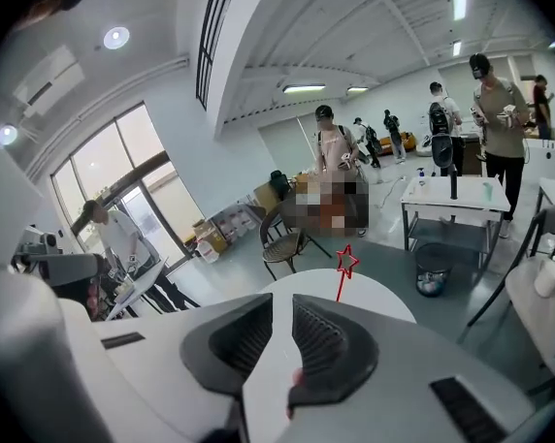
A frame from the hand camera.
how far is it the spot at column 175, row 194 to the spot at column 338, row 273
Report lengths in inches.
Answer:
~167.3in
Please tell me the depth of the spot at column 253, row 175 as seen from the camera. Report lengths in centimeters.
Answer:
~401.1cm
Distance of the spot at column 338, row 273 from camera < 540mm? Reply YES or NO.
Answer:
YES
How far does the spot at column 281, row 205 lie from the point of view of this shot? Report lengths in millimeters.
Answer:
~1396mm
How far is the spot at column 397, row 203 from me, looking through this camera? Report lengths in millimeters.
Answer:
~2022mm
